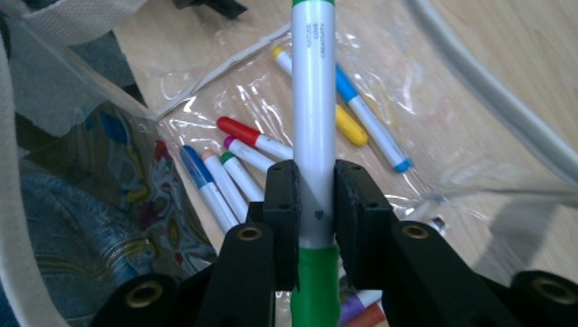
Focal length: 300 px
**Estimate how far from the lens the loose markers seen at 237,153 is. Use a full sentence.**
The loose markers seen at 237,153 have a depth from the camera of 29 cm.

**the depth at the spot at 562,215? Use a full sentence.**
The image puts the spot at 562,215 at a depth of 29 cm.

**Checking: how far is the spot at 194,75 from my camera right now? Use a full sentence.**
The distance between the lens and the spot at 194,75 is 32 cm.

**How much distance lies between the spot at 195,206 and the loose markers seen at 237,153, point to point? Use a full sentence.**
The vector from the spot at 195,206 to the loose markers seen at 237,153 has a length of 7 cm.

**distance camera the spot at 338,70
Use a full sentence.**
Along the camera's viewing axis, the spot at 338,70 is 30 cm out.

